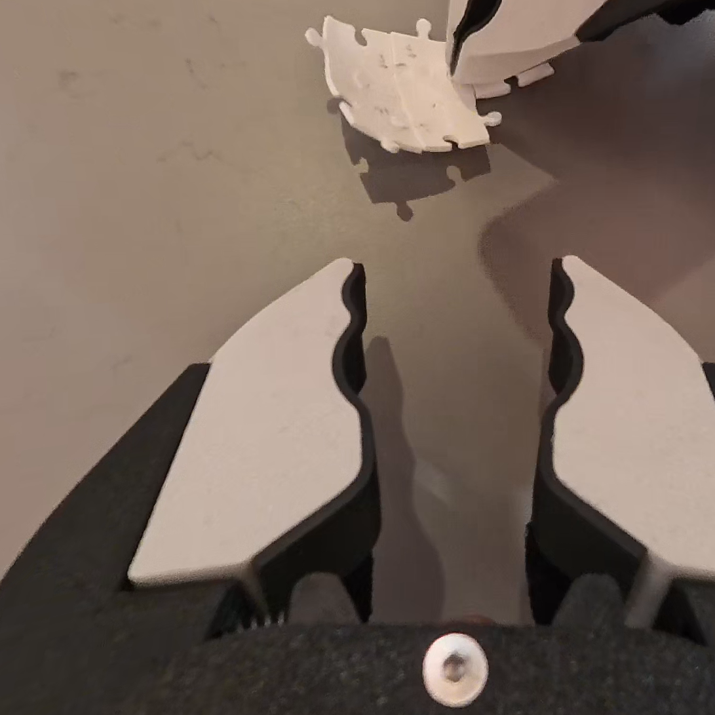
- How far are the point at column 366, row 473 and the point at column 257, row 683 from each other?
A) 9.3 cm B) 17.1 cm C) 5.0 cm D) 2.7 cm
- D) 2.7 cm
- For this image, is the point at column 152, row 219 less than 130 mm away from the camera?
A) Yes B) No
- B) No
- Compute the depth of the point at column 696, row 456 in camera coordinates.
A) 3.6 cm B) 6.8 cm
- B) 6.8 cm
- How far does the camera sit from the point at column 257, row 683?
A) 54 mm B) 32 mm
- A) 54 mm
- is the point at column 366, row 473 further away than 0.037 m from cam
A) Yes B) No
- A) Yes
